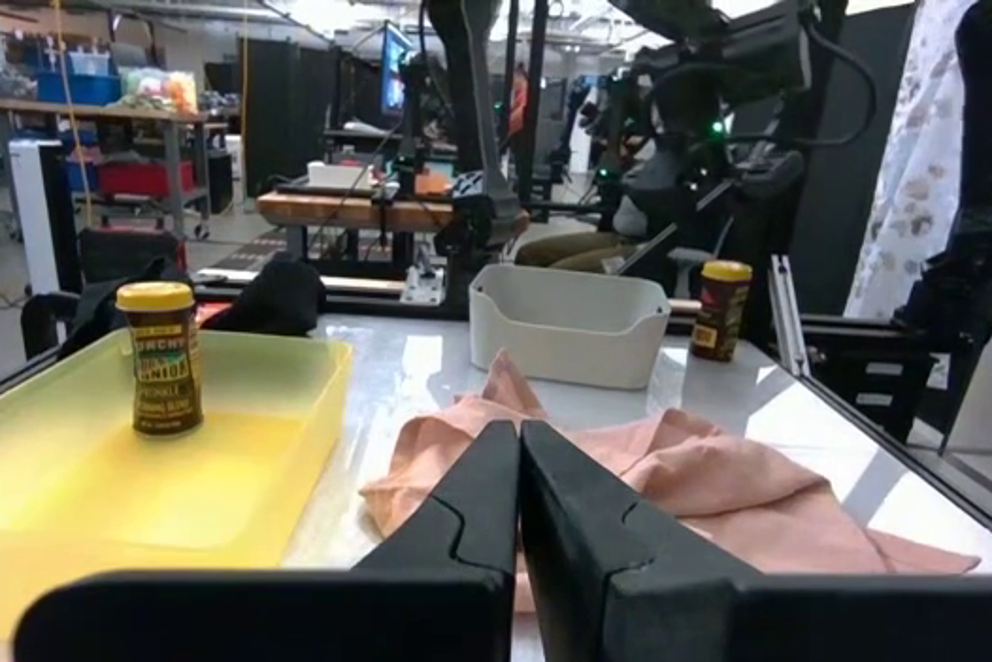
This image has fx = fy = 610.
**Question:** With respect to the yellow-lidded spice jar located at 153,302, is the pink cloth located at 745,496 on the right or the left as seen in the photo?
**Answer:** right

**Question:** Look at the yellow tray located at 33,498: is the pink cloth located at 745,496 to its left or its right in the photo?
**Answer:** right

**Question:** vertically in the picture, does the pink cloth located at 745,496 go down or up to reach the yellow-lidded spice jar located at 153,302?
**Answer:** up

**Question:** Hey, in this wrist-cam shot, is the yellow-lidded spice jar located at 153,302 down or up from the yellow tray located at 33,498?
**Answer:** up

